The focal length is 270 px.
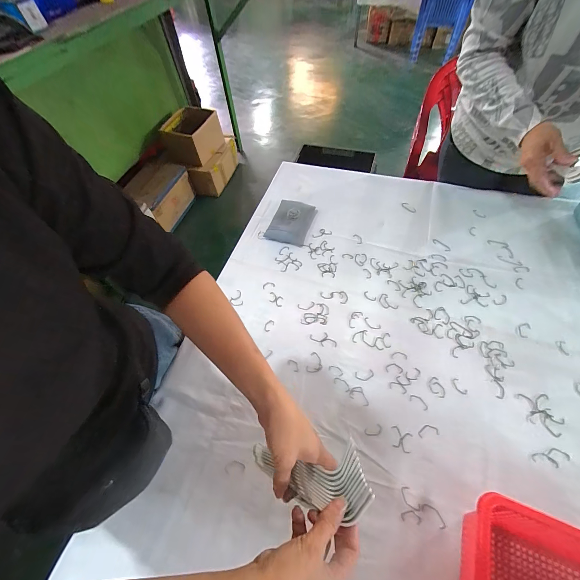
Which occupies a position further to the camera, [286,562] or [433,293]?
[433,293]

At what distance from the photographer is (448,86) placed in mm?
1195

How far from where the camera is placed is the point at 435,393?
0.573 meters

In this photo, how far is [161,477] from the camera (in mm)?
512

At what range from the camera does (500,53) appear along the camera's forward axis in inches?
22.84

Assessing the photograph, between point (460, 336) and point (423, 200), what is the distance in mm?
462

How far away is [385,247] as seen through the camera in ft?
2.635

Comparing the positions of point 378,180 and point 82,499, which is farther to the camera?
point 378,180

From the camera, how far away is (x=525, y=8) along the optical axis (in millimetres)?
504

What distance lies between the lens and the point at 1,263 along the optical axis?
28.6 cm

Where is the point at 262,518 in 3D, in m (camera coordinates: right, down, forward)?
(-0.048, 0.399, 0.477)

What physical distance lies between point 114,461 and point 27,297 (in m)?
0.248

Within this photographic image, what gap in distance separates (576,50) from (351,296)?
623mm

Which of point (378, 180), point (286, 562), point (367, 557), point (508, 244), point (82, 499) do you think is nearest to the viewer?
point (286, 562)

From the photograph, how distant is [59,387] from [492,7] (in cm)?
96.6

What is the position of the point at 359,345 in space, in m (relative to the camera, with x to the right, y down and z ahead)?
(0.163, 0.131, 0.640)

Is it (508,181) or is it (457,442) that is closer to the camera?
(457,442)

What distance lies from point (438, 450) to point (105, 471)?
1.824ft

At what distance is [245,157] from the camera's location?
2.108 metres

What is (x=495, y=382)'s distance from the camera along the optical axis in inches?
22.78

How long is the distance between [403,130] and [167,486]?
2443mm

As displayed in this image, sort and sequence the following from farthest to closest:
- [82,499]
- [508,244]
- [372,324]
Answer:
[508,244] → [372,324] → [82,499]

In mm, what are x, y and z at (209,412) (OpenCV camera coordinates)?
(-170, 258, 577)
